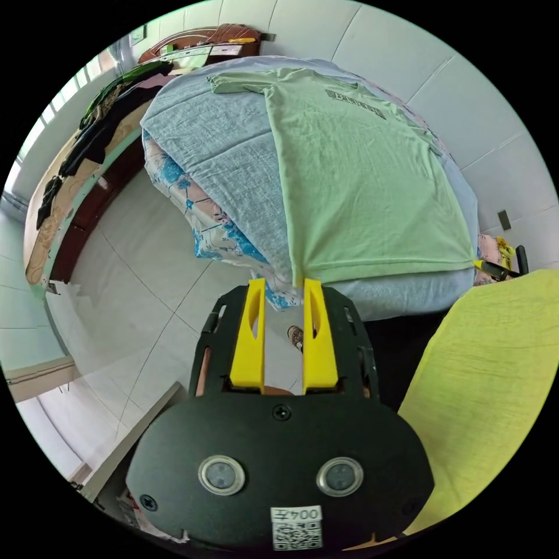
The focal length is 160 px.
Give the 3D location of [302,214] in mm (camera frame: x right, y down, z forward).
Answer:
(30, -109, 239)

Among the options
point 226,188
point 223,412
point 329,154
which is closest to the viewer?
point 223,412

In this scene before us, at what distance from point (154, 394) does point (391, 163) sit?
204.6cm

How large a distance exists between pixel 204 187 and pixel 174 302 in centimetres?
120.0

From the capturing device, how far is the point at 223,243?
0.257 meters

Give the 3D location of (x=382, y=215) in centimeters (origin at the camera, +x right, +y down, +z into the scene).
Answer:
(19.6, -13.7, 27.3)

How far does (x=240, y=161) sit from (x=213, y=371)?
0.317 m

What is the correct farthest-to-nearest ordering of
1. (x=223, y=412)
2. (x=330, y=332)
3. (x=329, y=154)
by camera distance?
(x=329, y=154), (x=330, y=332), (x=223, y=412)

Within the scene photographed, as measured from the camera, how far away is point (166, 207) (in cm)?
119.5

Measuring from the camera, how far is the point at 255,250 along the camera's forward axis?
9.43 inches

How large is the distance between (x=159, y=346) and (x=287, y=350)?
1.052 metres

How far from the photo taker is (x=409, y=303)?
270 mm

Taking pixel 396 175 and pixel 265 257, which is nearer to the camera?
pixel 265 257

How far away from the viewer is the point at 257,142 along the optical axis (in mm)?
250

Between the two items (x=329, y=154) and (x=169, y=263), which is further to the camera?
(x=169, y=263)

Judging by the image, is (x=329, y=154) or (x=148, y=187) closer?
(x=329, y=154)

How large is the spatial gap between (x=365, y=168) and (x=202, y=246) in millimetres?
389

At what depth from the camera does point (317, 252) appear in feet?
0.780

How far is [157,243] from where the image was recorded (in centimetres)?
115.4

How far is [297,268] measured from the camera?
225 millimetres

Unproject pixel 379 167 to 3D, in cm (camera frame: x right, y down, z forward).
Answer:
(23.4, -28.2, 29.4)

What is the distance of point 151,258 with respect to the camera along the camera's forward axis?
112.8 cm

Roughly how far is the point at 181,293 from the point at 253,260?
3.788 ft
